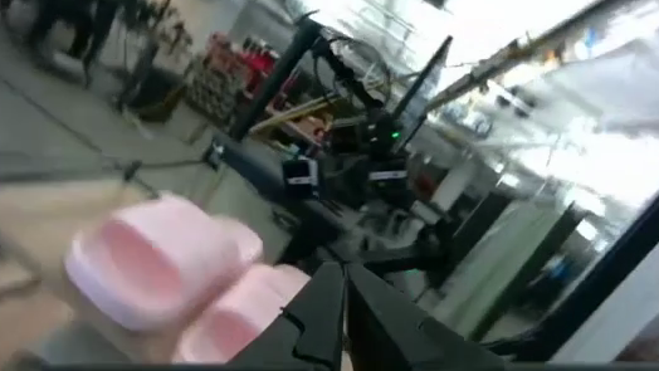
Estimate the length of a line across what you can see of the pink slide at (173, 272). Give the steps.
True span: about 12.1 cm
Edge pixels: (115, 214), (206, 305)
Apparent span = sqrt((206 - 115)^2 + (305 - 214)^2) = 129 px
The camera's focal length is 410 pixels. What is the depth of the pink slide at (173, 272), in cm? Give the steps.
Depth = focal length * true span / apparent span = 410 * 12.1 / 129 = 38.5 cm
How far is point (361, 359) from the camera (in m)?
0.08
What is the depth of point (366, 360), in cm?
7.9
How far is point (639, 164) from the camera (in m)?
3.04
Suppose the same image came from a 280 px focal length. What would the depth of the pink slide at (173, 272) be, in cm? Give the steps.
Depth = focal length * true span / apparent span = 280 * 12.1 / 129 = 26.3 cm
